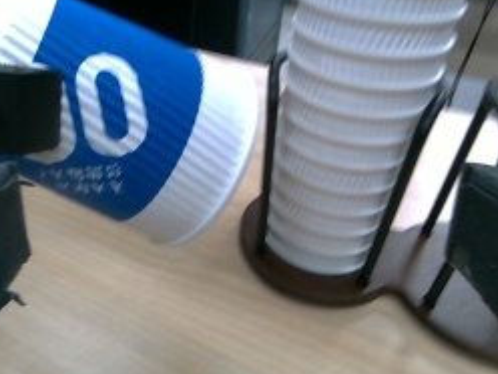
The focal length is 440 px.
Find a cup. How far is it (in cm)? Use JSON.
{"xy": [145, 161], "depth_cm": 13.9}
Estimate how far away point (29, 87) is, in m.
0.11
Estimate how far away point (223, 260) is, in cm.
29.3
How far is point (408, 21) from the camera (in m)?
0.18
